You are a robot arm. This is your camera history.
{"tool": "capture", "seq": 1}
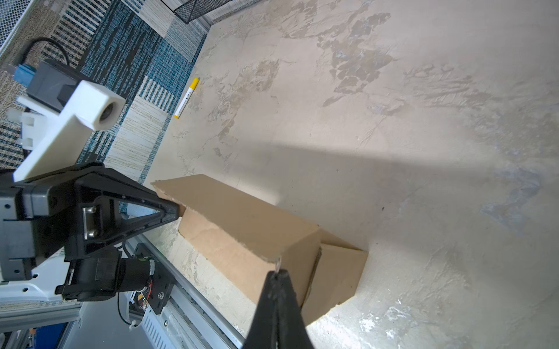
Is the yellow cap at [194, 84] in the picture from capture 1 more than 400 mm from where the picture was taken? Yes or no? Yes
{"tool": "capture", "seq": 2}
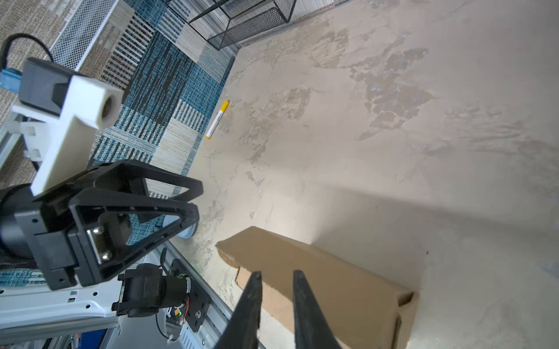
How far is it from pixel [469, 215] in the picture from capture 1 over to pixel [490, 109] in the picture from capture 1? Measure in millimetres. 116 mm
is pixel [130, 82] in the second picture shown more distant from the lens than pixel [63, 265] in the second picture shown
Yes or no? Yes
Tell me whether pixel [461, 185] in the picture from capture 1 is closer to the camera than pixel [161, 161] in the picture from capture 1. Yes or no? Yes
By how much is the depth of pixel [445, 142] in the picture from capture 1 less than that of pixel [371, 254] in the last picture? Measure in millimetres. 50 mm
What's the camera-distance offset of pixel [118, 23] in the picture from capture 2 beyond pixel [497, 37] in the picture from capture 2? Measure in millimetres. 295 mm
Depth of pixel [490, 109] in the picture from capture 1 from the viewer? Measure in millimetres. 218 mm
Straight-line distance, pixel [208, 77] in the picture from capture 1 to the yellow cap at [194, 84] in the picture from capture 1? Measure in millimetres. 59 mm
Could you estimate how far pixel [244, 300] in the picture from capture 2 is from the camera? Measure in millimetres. 75 mm
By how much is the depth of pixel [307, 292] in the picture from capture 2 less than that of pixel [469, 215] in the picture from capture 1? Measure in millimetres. 123 mm
